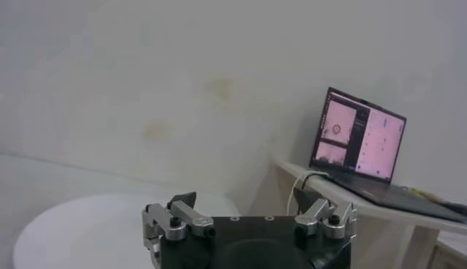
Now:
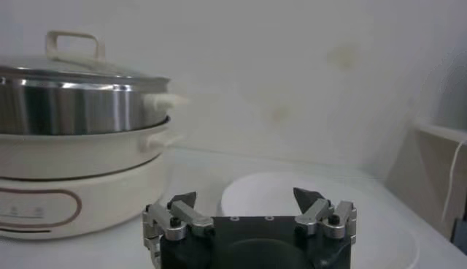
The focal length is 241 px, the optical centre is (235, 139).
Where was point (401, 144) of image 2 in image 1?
[262, 177]
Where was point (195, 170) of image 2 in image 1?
[22, 187]
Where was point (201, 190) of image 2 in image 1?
[12, 214]
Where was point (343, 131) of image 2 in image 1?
[213, 159]
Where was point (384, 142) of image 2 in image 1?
[249, 173]
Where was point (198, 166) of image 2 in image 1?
[30, 182]
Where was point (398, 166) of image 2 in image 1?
[259, 196]
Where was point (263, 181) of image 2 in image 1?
[107, 205]
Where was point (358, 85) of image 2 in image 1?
[231, 118]
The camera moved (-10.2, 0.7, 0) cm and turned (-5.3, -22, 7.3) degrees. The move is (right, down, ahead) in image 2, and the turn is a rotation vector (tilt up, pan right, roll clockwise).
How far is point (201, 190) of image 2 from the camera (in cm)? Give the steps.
In image 1: (12, 214)
Lens distortion: small
Corrected for the turn = (12, 214) rotated by (5.3, 22, -7.3) degrees = (153, 193)
Disparity in x = 153 - 201 = -48 px
Pixels from centre = 153 - 235 = -82 px
Depth = (focal length * move right - pixels from centre * move ahead) / disparity = (241 * (-10.2) - (-82) * 0) / (-48) = (-2458.2 - 0) / (-48) = -2458.2 / (-48) = 51.2 cm
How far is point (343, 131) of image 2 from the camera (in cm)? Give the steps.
In image 1: (213, 159)
Lens distortion: small
Corrected for the turn = (213, 159) rotated by (5.3, 22, -7.3) degrees = (309, 133)
Disparity in x = 309 - 343 = -34 px
Pixels from centre = 309 - 235 = 74 px
Depth = (focal length * move right - pixels from centre * move ahead) / disparity = (241 * (-10.2) - 74 * 0) / (-34) = (-2458.2 - 0) / (-34) = -2458.2 / (-34) = 72.3 cm
